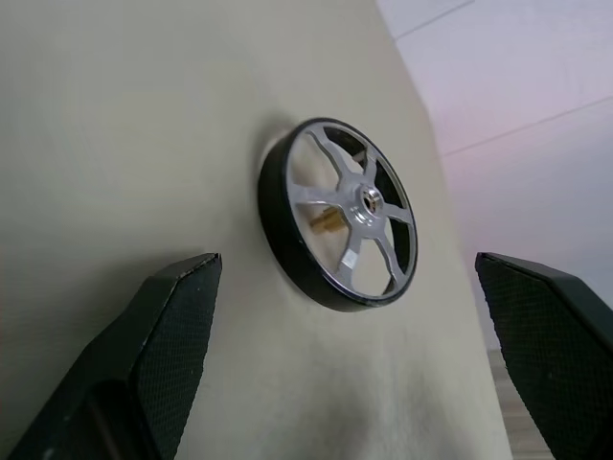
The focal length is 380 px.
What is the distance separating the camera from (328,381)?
13.4 cm

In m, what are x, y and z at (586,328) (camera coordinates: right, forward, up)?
(0.047, 0.062, -0.016)

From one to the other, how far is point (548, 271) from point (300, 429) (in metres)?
0.083

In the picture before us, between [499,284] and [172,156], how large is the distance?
93 mm

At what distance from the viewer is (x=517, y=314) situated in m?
0.082

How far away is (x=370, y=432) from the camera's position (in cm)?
14.8

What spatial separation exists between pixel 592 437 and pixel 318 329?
8.8 centimetres

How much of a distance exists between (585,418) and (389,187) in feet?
0.387

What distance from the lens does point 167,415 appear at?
66mm

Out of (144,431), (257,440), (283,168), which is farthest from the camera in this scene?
(283,168)

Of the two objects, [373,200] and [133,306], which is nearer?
[133,306]

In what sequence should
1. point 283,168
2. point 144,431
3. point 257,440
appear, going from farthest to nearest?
point 283,168
point 257,440
point 144,431

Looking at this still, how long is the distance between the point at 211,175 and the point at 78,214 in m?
0.044

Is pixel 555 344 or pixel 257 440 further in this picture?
pixel 257 440

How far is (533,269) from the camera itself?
79mm

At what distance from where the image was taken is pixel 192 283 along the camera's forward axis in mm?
79

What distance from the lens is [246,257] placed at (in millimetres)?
117

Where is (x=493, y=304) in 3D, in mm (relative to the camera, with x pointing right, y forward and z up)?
(47, 94, -18)

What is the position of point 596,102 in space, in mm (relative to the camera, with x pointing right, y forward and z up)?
(599, 764, 269)

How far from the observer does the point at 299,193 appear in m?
0.134

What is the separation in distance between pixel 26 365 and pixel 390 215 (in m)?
0.126

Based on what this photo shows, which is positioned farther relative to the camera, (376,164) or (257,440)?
(376,164)

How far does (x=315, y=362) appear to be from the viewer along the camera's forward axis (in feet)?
0.432
